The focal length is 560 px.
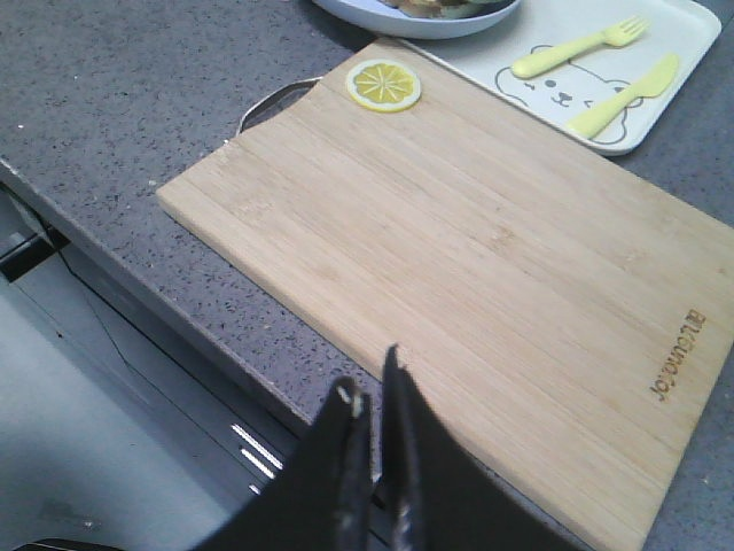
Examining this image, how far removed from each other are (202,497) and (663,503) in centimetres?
94.3

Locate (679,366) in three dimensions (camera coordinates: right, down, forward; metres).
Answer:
(0.178, 0.059, 0.320)

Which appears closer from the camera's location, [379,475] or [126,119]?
[379,475]

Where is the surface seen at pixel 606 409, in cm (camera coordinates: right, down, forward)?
(12.9, 7.8, 30.2)

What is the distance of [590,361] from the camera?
0.32 metres

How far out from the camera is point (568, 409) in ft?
0.98

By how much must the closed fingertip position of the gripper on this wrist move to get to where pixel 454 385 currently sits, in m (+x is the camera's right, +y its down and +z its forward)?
(0.046, 0.034, 0.186)

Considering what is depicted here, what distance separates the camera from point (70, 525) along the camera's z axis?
40.23 inches

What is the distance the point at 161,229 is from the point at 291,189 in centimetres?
8.6

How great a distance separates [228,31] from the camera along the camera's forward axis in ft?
1.58

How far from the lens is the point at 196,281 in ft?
1.12

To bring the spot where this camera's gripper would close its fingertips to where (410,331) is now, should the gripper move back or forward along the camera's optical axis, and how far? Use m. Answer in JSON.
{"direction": "forward", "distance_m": 0.202}

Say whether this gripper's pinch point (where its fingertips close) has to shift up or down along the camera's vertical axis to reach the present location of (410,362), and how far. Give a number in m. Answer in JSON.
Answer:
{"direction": "down", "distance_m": 0.023}

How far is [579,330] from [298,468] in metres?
0.28

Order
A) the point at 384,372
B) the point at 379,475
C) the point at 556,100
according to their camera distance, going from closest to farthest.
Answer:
the point at 384,372
the point at 379,475
the point at 556,100

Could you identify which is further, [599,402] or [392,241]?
[392,241]

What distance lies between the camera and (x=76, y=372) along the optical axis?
117.7cm

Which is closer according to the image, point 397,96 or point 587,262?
point 587,262

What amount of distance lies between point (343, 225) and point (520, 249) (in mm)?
113

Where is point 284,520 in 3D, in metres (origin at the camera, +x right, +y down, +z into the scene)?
(-0.009, 0.030, 0.067)

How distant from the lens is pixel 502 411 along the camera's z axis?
0.30 meters

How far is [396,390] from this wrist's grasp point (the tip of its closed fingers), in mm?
17

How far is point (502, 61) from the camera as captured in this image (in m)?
0.49

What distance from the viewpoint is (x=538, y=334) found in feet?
1.06

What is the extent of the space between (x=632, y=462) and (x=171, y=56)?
42.7cm

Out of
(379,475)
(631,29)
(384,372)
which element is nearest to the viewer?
(384,372)

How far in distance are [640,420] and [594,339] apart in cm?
4.9
